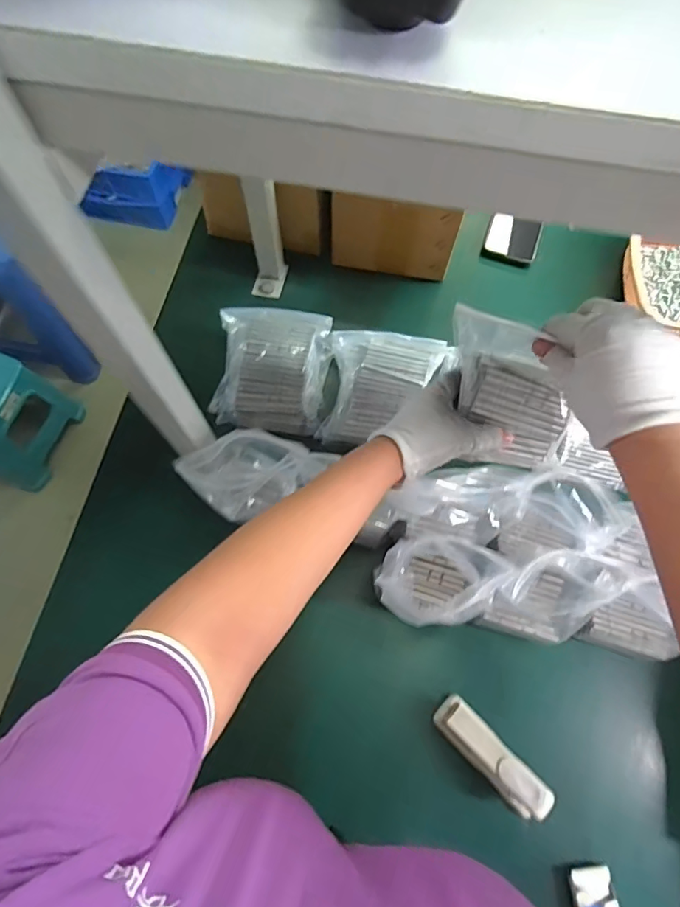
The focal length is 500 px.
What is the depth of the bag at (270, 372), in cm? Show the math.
Edges: (279, 308), (264, 430)
True size: about 15.7 cm
Size in the image = sqrt((279 - 264)^2 + (430 - 308)^2) = 123 px
Distance from the camera = focal length * true size / size in the image = 500 * 15.7 / 123 = 63.8 cm
